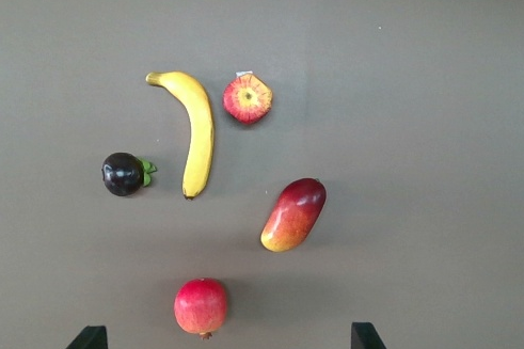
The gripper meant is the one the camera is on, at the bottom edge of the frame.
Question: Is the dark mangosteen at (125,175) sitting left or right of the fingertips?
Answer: Pretty sure it's left.

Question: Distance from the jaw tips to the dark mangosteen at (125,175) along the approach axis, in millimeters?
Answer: Approx. 413 millimeters.

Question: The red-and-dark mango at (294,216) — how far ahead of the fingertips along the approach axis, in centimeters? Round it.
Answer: 41 centimeters forward.

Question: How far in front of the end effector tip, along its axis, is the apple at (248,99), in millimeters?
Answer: About 414 millimeters.

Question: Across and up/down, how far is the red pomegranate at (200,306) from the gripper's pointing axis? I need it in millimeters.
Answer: The sideways and vertical offset from the gripper's axis to the red pomegranate at (200,306) is 72 millimeters to the left and 155 millimeters down.

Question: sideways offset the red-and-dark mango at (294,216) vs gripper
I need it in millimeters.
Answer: Roughly 59 millimeters to the right.

